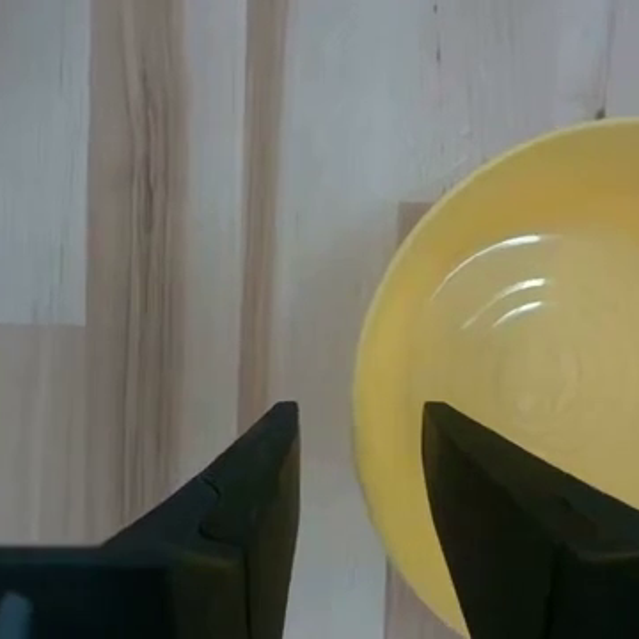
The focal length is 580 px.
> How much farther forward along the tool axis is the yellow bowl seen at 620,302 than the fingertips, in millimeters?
The gripper's remaining advance to be level with the yellow bowl seen at 620,302 is 57mm.
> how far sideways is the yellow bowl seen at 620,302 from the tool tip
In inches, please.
For the fingers to line up with the yellow bowl seen at 620,302, the hand should shift 3.0in to the right.
